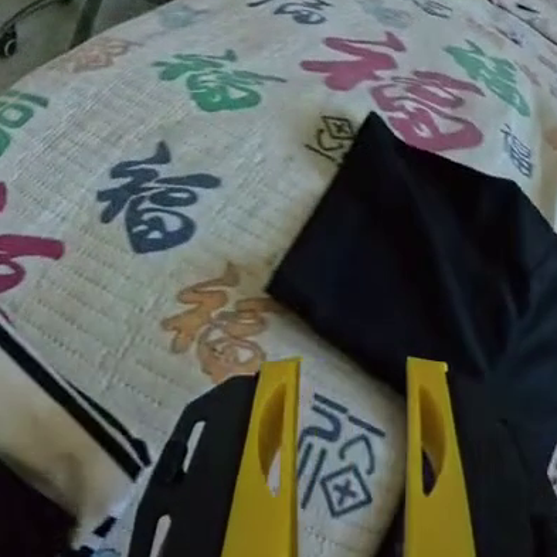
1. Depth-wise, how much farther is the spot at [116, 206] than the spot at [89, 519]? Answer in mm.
around 183mm
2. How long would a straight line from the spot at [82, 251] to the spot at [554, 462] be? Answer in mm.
around 505mm
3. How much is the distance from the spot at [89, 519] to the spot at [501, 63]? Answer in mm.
around 1013mm
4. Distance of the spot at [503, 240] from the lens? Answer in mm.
around 415mm
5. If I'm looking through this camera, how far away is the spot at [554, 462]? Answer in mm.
around 318mm
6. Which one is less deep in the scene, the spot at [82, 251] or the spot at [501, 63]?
the spot at [82, 251]
